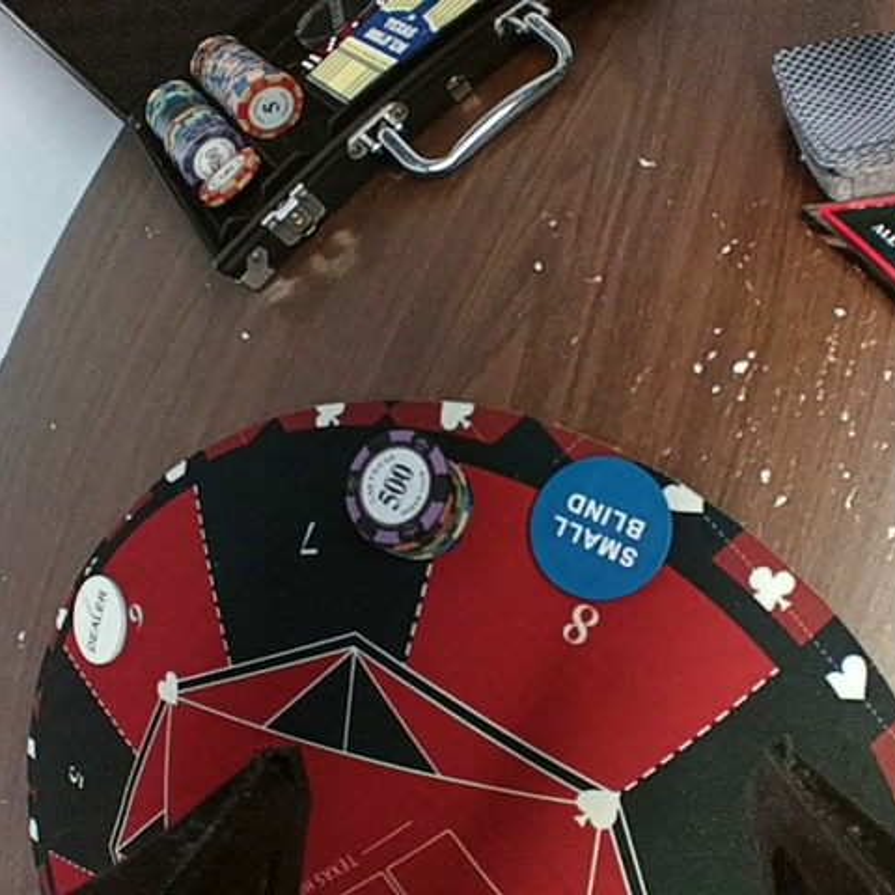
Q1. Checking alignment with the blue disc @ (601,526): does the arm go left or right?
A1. Right

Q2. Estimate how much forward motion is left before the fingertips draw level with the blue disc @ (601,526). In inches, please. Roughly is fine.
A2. Approximately 5 inches

